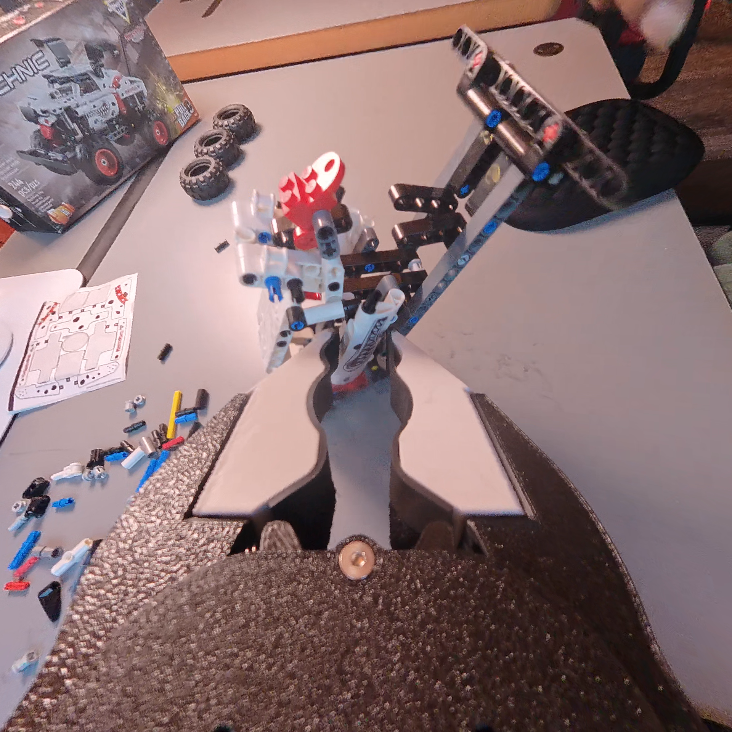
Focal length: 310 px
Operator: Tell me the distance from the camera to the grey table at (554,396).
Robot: 20.9 cm
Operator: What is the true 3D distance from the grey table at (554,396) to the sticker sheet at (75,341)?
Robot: 42.3 cm
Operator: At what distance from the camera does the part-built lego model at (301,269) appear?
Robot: 10.8 cm
